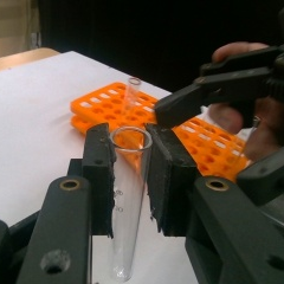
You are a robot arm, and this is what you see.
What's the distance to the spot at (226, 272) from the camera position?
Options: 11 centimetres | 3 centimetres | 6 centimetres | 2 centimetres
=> 6 centimetres
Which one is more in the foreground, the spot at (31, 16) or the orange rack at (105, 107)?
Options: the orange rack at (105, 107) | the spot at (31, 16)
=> the orange rack at (105, 107)
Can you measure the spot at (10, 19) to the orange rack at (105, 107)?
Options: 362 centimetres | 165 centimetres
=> 165 centimetres
